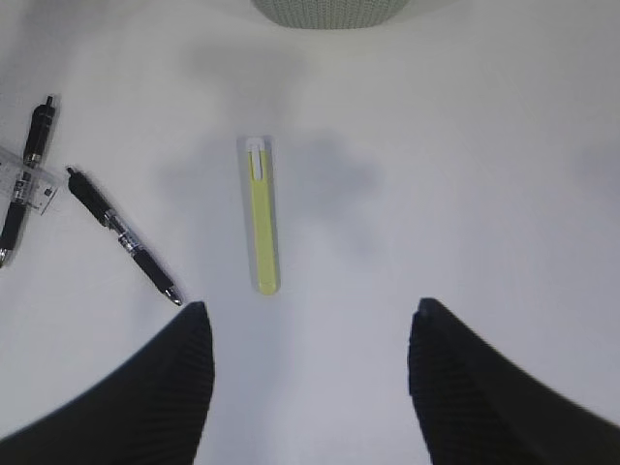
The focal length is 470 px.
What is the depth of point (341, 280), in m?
0.381
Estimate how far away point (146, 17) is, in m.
0.420
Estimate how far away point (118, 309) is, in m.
0.384
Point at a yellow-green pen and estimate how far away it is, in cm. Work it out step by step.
Location: (262, 215)
Edges: (256, 138), (269, 294)
Span in pixels = √((269 - 256)² + (294 - 138)²) = 157 px
Physical span ≈ 12.8 cm
Depth = focal length · physical span / span in pixels = 470 · 12.8 / 157 = 38.3 cm
